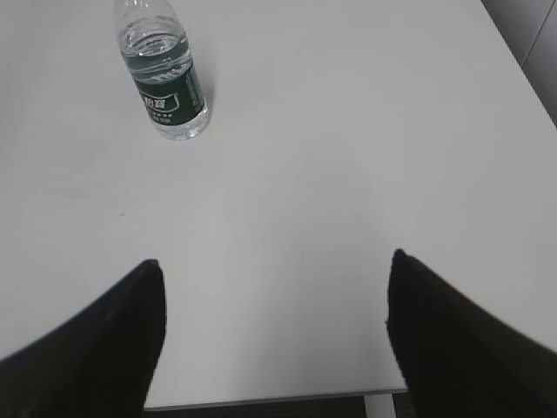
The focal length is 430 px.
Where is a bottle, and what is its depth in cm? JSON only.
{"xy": [164, 73], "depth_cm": 37.3}
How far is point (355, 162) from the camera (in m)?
0.414
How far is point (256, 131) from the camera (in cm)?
44.6
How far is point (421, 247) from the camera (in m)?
0.357
